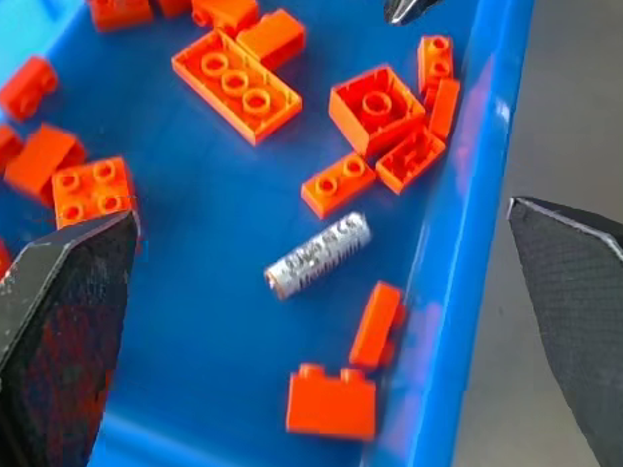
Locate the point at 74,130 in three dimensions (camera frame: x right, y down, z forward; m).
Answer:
(-0.111, -0.048, 0.238)

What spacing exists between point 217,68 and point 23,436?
0.213 m

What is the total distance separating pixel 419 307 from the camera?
0.198m

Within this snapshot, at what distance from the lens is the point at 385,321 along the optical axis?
19.7cm

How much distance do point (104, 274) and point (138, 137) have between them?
171 mm

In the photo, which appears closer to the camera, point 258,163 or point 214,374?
point 214,374

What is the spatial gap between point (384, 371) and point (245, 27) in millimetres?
174

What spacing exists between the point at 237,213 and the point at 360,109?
0.234 ft

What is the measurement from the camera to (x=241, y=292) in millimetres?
209

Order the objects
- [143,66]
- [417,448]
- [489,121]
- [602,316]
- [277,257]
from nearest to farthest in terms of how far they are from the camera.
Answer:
[602,316], [417,448], [489,121], [277,257], [143,66]

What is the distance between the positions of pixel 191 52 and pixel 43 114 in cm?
7.7

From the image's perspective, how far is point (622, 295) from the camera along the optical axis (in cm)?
7.3

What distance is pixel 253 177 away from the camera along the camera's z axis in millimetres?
230

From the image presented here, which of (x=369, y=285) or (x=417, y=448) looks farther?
(x=369, y=285)

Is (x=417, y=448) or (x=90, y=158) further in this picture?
(x=90, y=158)

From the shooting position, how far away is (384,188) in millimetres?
230

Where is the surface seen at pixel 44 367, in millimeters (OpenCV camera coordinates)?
(-32, 16, 62)

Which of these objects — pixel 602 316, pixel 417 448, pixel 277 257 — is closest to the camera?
pixel 602 316

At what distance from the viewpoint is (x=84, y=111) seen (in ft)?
0.794

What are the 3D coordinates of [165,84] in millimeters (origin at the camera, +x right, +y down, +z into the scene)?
(-72, -73, 250)

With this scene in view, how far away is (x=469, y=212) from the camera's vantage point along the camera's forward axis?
0.174m

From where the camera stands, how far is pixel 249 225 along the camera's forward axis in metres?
0.221

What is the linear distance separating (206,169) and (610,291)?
183 millimetres
